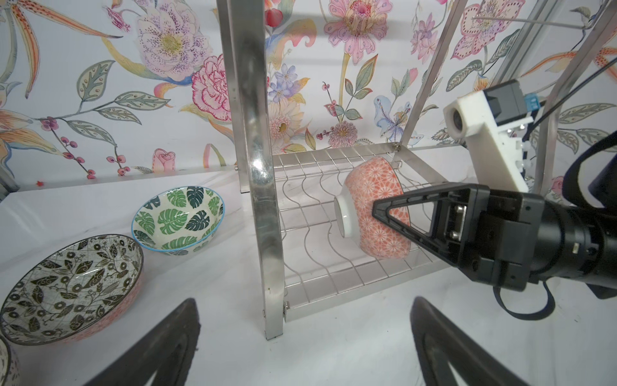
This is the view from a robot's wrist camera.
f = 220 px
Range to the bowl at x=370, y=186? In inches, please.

~8.3in

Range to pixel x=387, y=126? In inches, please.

~25.6in

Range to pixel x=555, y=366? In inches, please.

~10.4in

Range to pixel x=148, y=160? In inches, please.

~18.9in

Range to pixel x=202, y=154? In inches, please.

~20.1in

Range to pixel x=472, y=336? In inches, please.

~11.1in

